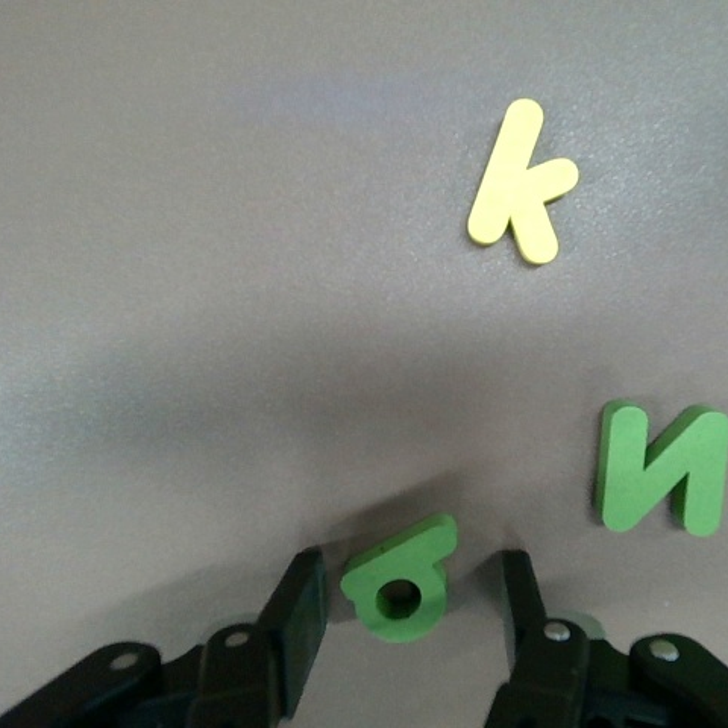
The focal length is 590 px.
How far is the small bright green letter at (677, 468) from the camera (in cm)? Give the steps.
Physical size ≈ 3.1 cm
Edges: (599, 463), (725, 472)
Apparent size = sqrt((725 - 599)^2 + (472 - 463)^2) = 126 px
Depth = focal length * physical size / apparent size = 590 * 3.1 / 126 = 14.5 cm
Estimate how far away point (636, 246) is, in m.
0.143
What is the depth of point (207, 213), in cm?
14.2
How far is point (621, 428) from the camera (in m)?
0.141
